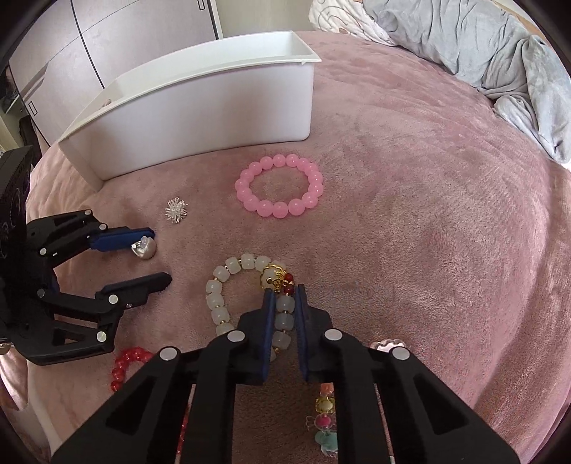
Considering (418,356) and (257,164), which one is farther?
(257,164)

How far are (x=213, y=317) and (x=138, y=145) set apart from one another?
0.20m

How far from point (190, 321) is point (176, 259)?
0.05 m

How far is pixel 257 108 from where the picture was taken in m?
0.17

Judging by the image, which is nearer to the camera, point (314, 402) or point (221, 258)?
point (314, 402)

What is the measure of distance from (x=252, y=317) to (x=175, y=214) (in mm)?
115

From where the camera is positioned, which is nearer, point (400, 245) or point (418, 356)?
point (418, 356)

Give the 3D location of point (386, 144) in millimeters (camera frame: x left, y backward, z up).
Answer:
(-101, -189, 93)

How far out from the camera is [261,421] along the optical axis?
80mm

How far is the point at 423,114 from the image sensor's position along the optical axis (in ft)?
0.74

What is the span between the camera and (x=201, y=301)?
12.7 cm

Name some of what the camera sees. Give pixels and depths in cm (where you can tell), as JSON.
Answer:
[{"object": "white box", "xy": [200, 118], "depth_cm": 17.3}, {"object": "white bead bracelet", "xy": [228, 288]}, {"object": "red bead bracelet", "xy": [123, 367]}, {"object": "spiky silver earring", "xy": [176, 210], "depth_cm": 16.2}, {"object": "silver heart earring", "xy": [145, 248], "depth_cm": 14.6}, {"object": "colourful bead string", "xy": [324, 417]}]

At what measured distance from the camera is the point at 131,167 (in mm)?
208

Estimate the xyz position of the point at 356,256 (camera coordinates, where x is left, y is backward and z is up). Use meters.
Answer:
(-0.044, -0.129, -0.012)

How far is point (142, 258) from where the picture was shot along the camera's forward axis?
14.6cm

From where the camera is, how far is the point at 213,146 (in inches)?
8.21

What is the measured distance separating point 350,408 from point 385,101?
1.127ft

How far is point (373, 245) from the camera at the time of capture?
0.13 meters
